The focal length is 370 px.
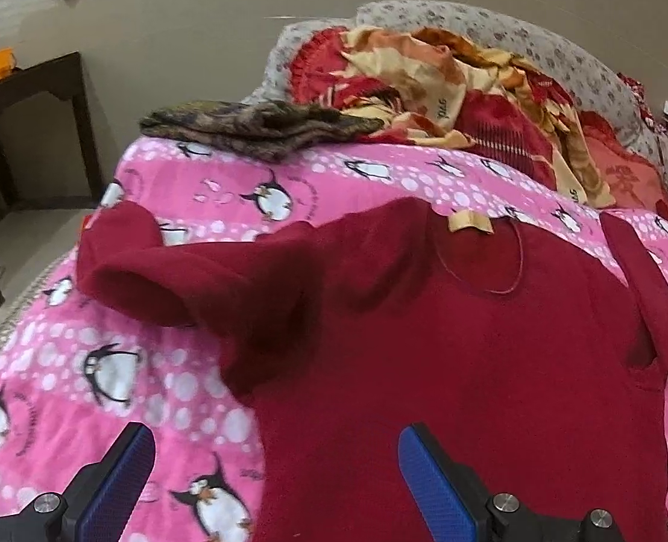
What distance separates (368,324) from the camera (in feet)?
0.917

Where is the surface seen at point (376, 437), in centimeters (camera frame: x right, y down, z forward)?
(2.9, 10.3, 21.6)

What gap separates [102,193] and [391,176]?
5.551 feet

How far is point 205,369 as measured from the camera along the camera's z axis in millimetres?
250

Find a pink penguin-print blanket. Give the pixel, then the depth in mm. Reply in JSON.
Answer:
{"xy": [108, 381], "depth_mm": 227}

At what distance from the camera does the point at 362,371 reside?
250 mm

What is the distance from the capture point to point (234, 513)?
177mm

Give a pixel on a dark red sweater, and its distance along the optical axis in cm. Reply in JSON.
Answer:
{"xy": [488, 381], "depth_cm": 24.1}

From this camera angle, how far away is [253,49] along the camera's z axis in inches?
45.50

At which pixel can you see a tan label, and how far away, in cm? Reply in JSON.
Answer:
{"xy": [471, 220], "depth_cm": 34.3}

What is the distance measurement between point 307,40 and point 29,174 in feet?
5.651

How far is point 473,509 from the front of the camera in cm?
6.6

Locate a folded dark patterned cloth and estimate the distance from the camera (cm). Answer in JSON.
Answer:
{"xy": [252, 125], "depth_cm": 33.6}

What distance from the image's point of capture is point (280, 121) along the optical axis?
14.14 inches

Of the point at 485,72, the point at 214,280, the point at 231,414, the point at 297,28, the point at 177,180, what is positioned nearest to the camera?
the point at 214,280

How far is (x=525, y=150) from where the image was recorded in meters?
0.723

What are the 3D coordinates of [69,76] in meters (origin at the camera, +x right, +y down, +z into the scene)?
(-1.065, -0.908, 1.136)

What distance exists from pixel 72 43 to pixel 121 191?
1.497 m

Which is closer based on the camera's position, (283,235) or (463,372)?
(463,372)

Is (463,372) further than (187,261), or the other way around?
(463,372)

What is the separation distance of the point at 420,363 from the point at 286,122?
271 millimetres
